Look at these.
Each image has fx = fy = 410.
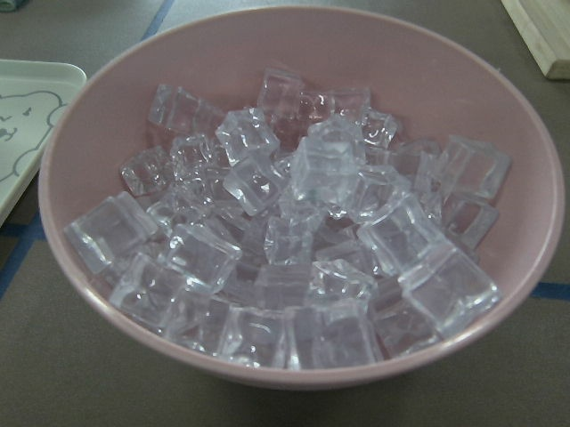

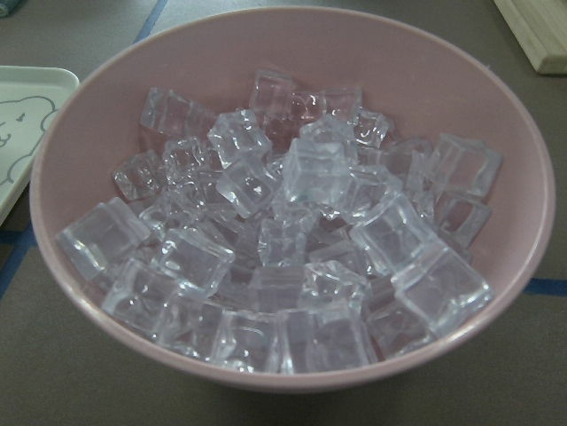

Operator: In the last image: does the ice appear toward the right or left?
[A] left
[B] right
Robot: A
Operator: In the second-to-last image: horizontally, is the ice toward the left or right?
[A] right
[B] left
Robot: B
